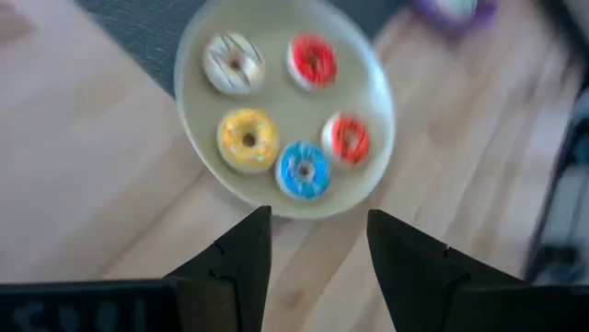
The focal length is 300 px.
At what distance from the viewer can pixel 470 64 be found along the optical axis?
43.0 cm

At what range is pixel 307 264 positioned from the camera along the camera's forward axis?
25.9 cm

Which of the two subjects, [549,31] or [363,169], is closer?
[363,169]

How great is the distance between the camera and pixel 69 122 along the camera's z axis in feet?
0.653

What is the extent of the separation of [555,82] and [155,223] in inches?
27.42

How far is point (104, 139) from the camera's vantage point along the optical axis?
0.207 meters

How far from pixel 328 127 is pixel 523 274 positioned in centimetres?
34.2

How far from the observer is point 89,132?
0.668 ft

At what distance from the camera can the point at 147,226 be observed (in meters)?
0.209

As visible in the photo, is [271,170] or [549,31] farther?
[549,31]

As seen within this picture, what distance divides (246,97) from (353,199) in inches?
5.04

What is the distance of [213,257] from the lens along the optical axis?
6.7cm

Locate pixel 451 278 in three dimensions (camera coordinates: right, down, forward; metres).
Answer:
(0.032, 0.023, 0.062)

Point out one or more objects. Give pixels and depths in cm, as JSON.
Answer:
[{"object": "pale-yellow plate", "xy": [276, 101], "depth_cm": 26.7}]

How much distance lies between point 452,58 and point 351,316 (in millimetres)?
362

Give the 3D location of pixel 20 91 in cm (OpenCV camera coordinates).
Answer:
(-17.9, -5.0, 19.1)

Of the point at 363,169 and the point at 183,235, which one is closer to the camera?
the point at 183,235

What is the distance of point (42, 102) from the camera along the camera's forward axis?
195mm
